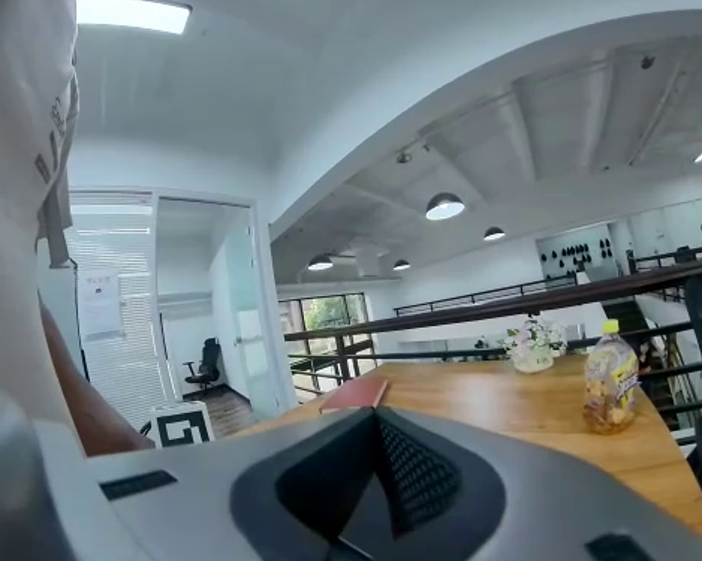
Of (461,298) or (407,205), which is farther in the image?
(461,298)

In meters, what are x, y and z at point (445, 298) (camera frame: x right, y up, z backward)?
(3.009, -0.555, -6.765)

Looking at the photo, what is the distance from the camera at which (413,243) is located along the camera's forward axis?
696.9 centimetres

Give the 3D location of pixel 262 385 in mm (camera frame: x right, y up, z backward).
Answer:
(-989, -1123, -2262)

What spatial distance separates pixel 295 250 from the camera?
5.528 meters

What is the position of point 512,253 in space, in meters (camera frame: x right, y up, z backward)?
(4.526, 0.841, -5.393)

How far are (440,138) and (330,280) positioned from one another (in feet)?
13.725

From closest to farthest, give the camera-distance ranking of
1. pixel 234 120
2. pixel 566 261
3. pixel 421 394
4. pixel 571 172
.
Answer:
pixel 421 394
pixel 234 120
pixel 571 172
pixel 566 261

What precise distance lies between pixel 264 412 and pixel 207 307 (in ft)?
9.976

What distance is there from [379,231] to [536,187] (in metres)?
4.416

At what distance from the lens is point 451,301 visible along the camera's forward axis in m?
6.626

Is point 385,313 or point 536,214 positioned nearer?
point 536,214

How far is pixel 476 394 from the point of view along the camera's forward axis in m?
0.538

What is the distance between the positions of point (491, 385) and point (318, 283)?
5.471 m

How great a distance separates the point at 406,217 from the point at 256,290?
4.745 m

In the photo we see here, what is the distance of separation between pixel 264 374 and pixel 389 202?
411.3cm

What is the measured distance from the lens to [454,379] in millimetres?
694

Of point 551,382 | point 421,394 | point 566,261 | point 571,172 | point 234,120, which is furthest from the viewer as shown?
point 566,261

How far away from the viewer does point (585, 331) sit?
370.1 centimetres

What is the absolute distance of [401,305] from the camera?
7.793 metres

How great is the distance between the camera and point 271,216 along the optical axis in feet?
7.896

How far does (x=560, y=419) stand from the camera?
0.962 ft

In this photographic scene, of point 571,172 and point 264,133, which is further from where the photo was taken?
point 571,172
